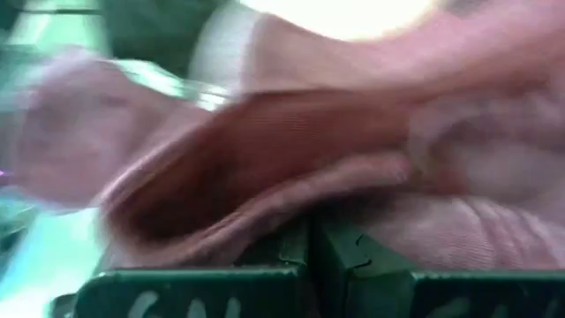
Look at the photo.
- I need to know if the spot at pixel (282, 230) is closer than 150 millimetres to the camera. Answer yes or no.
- Yes
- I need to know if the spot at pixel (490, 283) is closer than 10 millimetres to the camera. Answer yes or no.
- No
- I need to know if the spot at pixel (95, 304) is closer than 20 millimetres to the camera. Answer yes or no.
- No
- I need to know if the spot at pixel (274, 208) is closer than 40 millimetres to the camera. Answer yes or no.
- No
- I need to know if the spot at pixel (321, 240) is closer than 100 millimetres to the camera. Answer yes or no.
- Yes
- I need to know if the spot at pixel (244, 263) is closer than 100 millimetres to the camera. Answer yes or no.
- Yes
